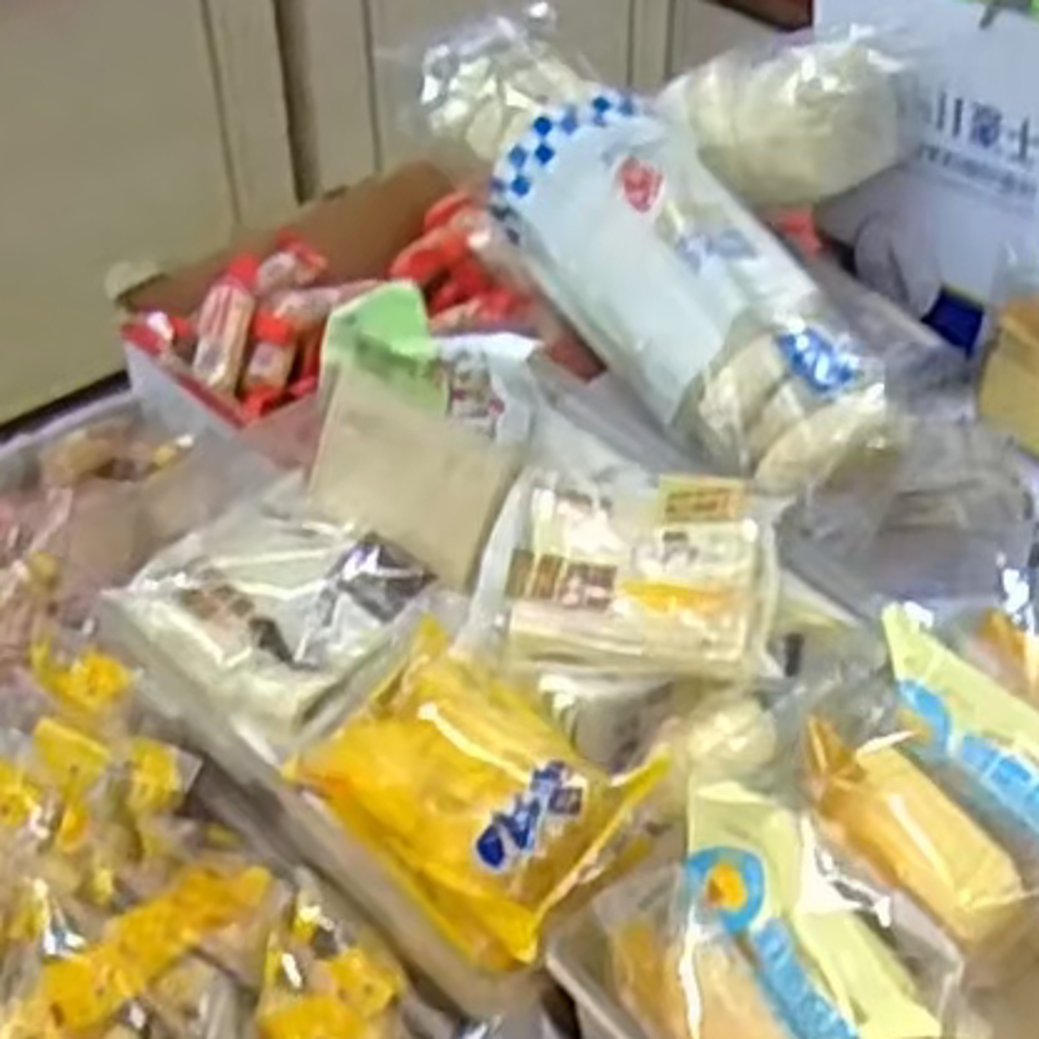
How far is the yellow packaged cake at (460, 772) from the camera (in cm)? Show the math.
Edge pixels: (366, 698), (594, 882)
Actual span ≈ 11.3 cm
Span in pixels = √((594 − 366)² + (882 − 698)²) = 293 px
Focal length ≈ 1620 px
Distance = focal length × actual span ÷ span in pixels = 1620 × 11.3 ÷ 293 = 62.5 cm
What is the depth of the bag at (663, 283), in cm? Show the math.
Edge pixels: (455, 32), (842, 475)
Actual span ≈ 30.3 cm
Span in pixels = √((842 − 455)² + (475 − 32)²) = 588 px
Distance = focal length × actual span ÷ span in pixels = 1620 × 30.3 ÷ 588 = 83.5 cm
